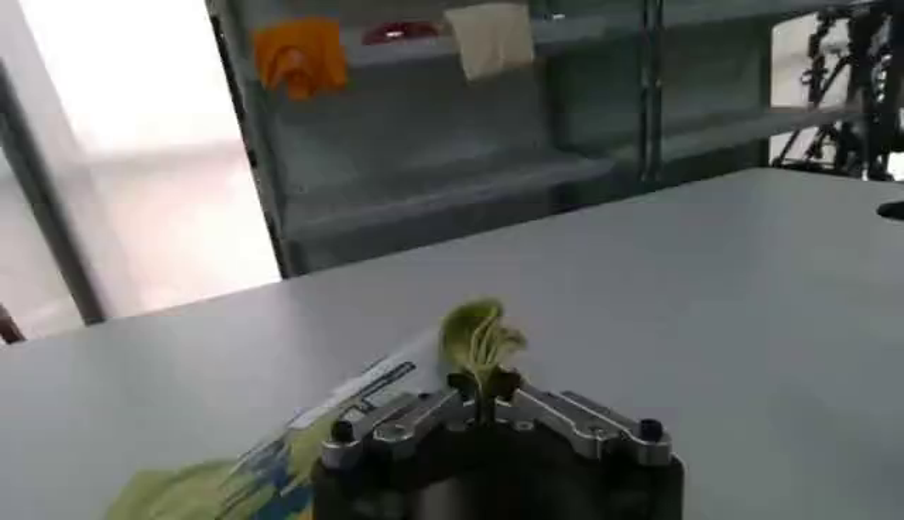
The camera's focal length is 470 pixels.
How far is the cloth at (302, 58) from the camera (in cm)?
98.9
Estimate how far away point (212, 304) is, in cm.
54.2
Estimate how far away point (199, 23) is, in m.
1.36
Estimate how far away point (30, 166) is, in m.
1.38
